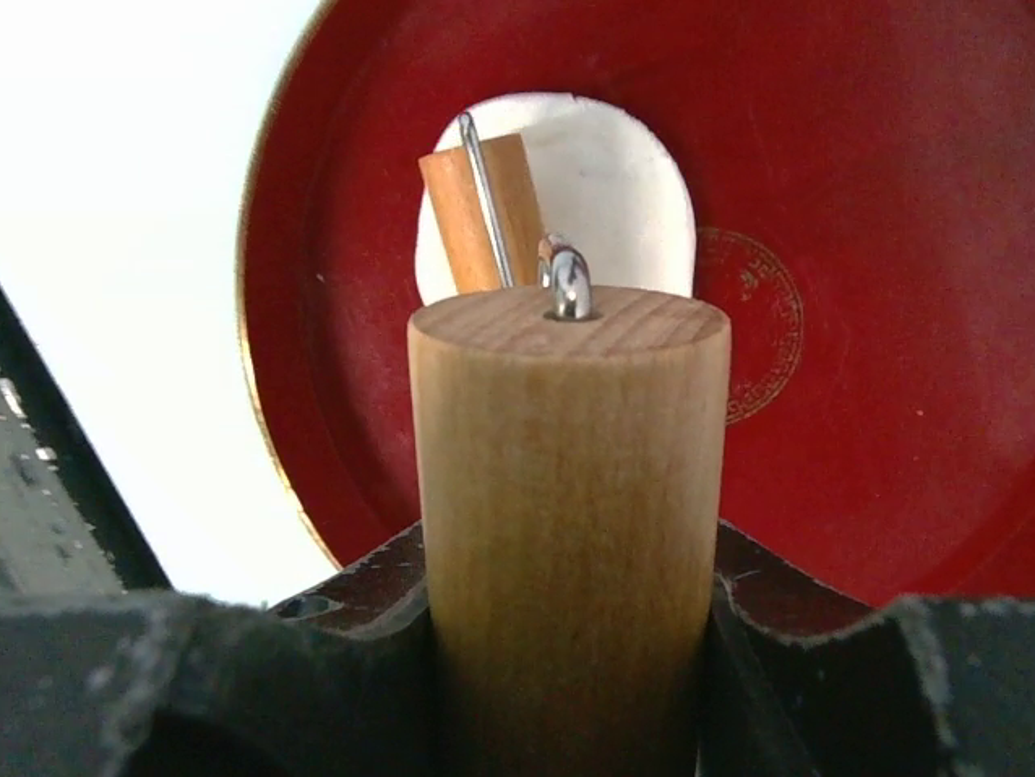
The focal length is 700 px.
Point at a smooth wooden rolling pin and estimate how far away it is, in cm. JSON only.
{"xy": [566, 409], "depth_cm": 6.9}
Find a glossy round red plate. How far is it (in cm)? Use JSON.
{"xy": [940, 153], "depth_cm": 22.0}
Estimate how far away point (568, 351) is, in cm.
7.1
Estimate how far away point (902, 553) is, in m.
0.260
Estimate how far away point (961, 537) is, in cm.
25.7
